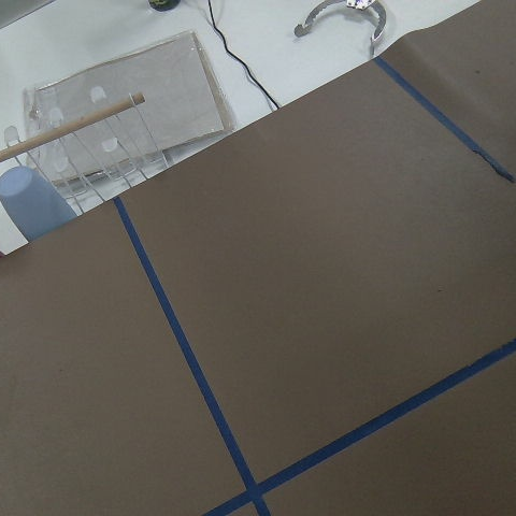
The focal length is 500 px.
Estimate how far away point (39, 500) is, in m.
0.502
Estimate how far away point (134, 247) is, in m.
0.621
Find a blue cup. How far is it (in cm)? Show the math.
Pixel: (32, 201)
Edge pixels: (7, 170), (53, 229)
Size in pixels = √((53 - 7)² + (229 - 170)²) = 75 px
Real size ≈ 9.4 cm
Distance from the camera = focal length · real size / size in pixels = 500 · 9.4 / 75 = 62.7 cm
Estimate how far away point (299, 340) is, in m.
0.520
